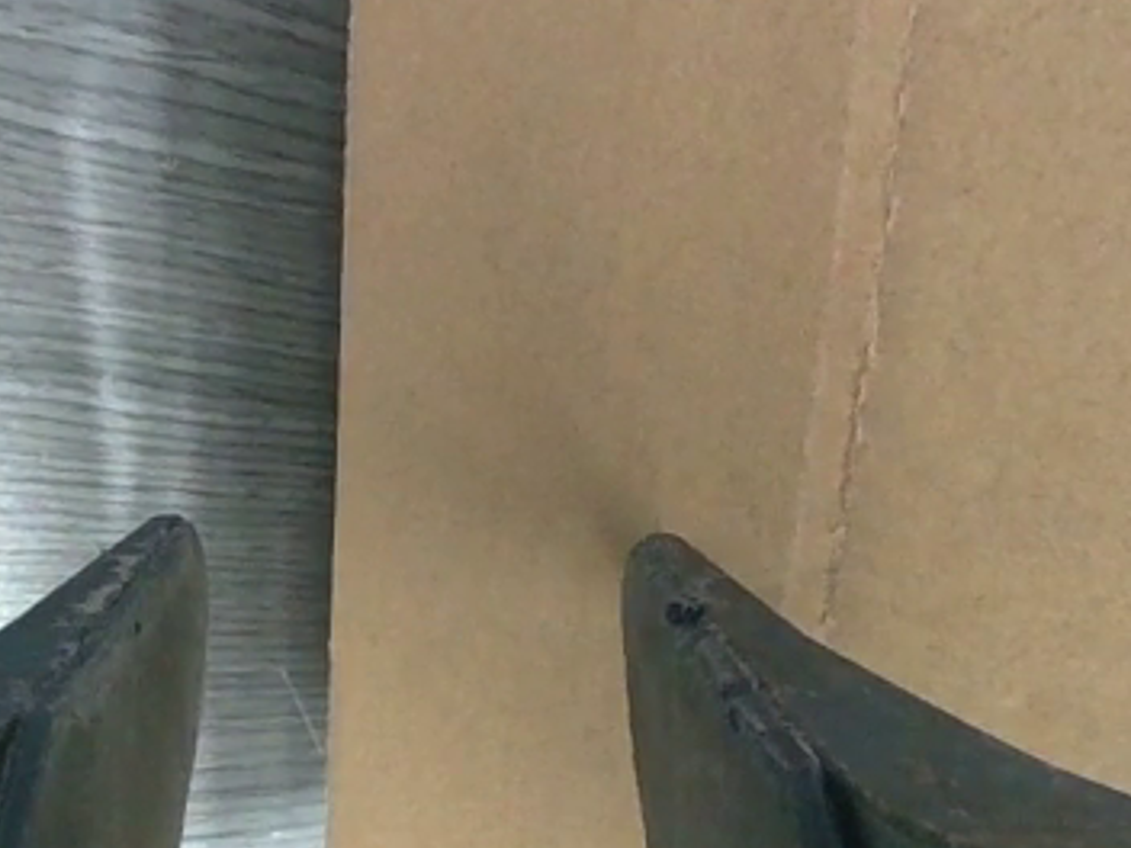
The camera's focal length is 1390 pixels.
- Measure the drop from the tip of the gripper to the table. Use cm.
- The drop is 6.6cm.
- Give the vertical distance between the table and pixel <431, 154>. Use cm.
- It's 5.4cm up.
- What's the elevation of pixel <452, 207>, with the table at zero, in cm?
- Its height is 5.6cm.
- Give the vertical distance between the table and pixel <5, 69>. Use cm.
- Its height is 0.0cm.
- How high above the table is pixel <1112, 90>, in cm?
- Its height is 12.0cm.
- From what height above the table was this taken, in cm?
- The camera is at 17.4cm.
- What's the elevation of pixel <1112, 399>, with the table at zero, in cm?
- It's 12.3cm up.
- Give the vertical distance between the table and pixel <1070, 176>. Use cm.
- It's 11.7cm up.
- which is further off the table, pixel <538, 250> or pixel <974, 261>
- Pixel <974, 261> is higher.
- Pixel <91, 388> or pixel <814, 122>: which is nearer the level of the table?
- It's pixel <91, 388>.
